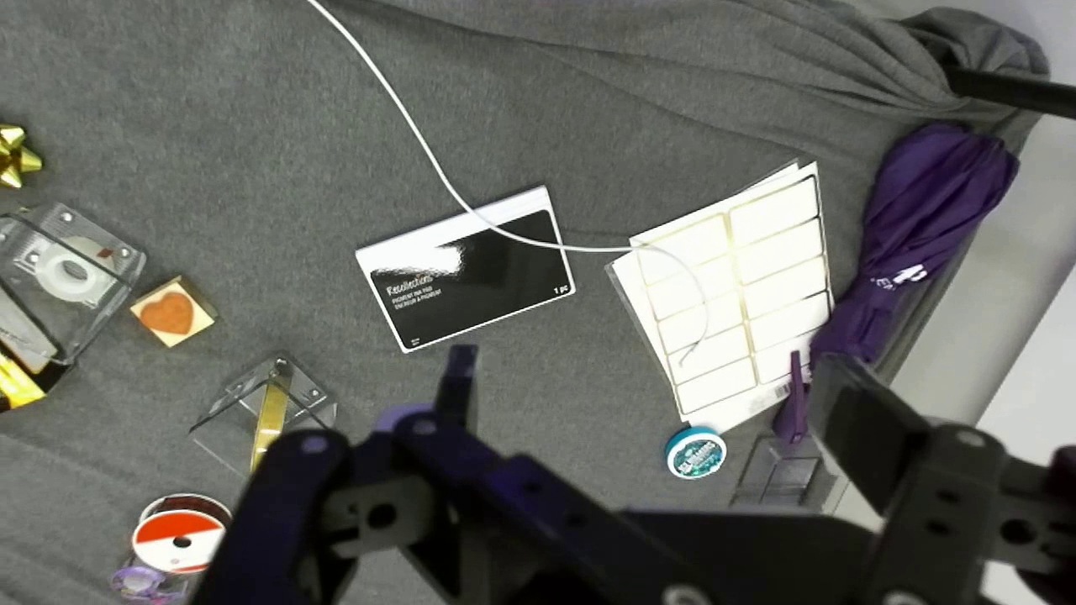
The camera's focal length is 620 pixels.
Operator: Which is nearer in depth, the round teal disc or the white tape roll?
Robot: The white tape roll.
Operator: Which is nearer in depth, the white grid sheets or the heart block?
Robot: The heart block.
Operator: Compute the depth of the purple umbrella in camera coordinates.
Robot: 25.3 inches.
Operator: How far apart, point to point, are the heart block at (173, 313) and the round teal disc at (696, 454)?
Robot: 24.3 inches.
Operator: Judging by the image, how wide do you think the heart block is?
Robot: 2.1 inches.
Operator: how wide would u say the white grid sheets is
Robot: 8.9 inches.
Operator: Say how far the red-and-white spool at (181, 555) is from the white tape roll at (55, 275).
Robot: 14.1 inches.
